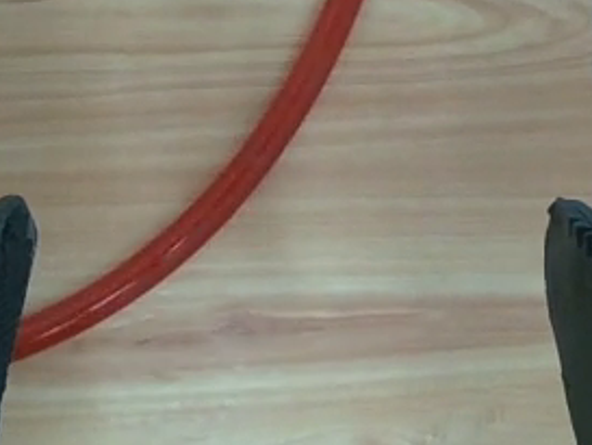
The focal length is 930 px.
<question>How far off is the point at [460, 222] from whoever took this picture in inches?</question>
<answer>approx. 13.8 inches</answer>
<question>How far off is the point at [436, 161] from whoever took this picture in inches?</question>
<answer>approx. 13.7 inches</answer>
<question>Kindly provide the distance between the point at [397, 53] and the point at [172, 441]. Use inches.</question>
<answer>approx. 6.3 inches</answer>
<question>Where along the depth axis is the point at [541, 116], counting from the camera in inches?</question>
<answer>approx. 14.0 inches</answer>
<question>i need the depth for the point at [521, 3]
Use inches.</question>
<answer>approx. 13.9 inches</answer>
